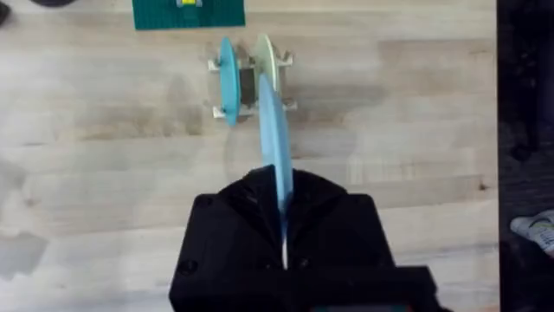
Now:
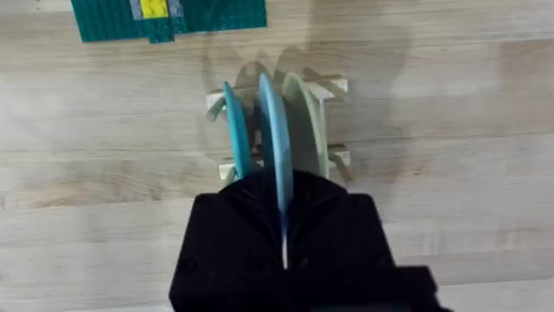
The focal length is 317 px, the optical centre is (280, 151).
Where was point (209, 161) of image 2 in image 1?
[206, 108]
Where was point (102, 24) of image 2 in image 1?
[148, 21]
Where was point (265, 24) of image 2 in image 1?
[244, 24]
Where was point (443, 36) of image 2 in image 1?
[345, 36]
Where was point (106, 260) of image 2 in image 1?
[124, 185]
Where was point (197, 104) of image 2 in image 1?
[202, 70]
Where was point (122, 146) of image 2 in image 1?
[149, 96]
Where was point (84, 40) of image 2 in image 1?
[136, 29]
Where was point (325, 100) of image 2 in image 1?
[280, 70]
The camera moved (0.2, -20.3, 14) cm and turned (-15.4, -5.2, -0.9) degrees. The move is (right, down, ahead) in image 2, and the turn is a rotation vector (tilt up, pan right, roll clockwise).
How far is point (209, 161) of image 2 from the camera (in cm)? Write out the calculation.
In image 1: (206, 108)
Lens distortion: small
Without the rotation = (206, 108) rotated by (15.4, 5.2, 0.9) degrees = (233, 16)
Parallax in y = 16 - 161 = -145 px
Pixels from centre = 16 - 151 = -135 px
Depth = (focal length × move down - pixels from centre × move ahead) / parallax = (317 × (-20.3) - (-135) × 14) / (-145) = (-6435.1 - (-1890)) / (-145) = -4545.1 / (-145) = 31.3 cm
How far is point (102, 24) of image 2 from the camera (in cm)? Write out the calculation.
In image 1: (148, 21)
Lens distortion: small
Without the rotation = (148, 21) rotated by (15.4, 5.2, 0.9) degrees = (165, -89)
Parallax in y = -89 - 24 = -113 px
Pixels from centre = -89 - 151 = -240 px
Depth = (focal length × move down - pixels from centre × move ahead) / parallax = (317 × (-20.3) - (-240) × 14) / (-113) = (-6435.1 - (-3360)) / (-113) = -3075.1 / (-113) = 27.2 cm
